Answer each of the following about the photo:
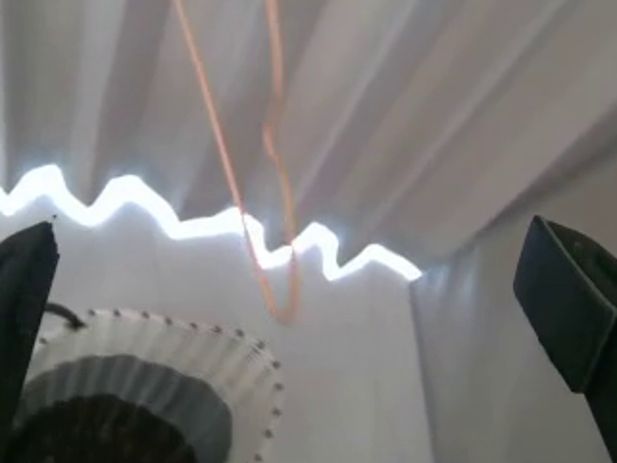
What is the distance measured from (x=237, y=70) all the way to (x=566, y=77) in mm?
569

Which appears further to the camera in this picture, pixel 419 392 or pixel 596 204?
pixel 419 392

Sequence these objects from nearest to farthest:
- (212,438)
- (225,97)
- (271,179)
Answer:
(212,438), (225,97), (271,179)

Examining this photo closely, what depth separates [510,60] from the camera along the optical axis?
1.101 m

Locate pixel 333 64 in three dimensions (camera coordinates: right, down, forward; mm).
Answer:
(40, -289, 1099)

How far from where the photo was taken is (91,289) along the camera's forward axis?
1253mm

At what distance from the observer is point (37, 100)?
3.685 ft

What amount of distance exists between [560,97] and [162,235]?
2.754ft

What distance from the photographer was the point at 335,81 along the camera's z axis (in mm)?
1128

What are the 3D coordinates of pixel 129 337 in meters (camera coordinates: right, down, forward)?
(-0.243, 0.143, 0.821)

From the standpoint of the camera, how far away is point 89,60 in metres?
1.059

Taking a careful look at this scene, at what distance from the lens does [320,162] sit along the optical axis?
4.223ft

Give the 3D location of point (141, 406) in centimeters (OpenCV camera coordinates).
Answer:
(-28.1, 29.4, 101.2)

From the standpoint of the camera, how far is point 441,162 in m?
1.313

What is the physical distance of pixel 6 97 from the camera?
1.093 m

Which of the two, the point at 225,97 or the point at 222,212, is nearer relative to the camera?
the point at 225,97

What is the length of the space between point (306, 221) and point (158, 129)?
42.1cm

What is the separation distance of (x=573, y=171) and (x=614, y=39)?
0.297m

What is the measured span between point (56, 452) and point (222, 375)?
1.225 ft

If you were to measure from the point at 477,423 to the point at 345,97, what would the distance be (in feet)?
2.383

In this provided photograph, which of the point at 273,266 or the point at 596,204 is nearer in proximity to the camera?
the point at 596,204

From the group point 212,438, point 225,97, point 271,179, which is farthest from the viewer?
point 271,179

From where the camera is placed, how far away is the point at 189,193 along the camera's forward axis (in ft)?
4.412
